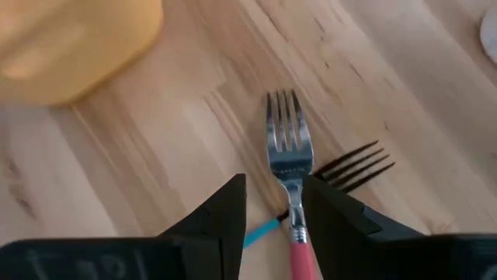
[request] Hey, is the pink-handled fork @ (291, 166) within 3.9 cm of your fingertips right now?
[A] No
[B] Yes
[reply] [A]
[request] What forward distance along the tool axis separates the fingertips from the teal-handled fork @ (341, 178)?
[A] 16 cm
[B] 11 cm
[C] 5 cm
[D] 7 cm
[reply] [C]
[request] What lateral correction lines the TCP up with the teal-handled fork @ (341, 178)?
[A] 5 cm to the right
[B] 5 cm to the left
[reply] [A]
